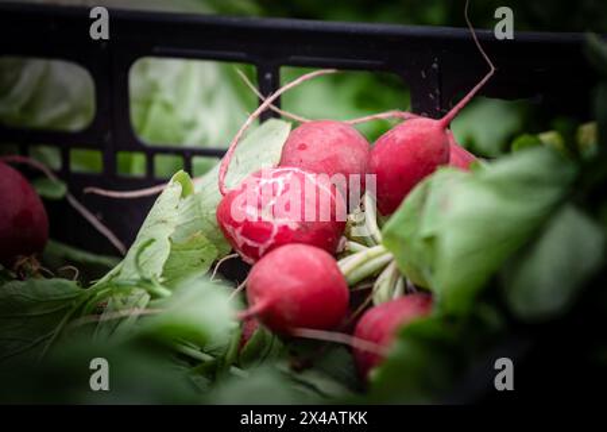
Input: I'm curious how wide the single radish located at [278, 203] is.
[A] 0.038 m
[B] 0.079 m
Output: A
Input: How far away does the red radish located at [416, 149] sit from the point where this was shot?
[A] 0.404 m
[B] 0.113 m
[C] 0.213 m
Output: A
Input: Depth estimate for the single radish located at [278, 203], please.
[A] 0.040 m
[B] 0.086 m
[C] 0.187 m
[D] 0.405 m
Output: D
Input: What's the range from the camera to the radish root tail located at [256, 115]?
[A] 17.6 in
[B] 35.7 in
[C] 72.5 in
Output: A
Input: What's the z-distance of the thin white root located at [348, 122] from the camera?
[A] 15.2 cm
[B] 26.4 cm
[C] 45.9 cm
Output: C
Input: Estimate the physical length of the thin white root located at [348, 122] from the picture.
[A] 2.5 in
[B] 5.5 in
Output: A
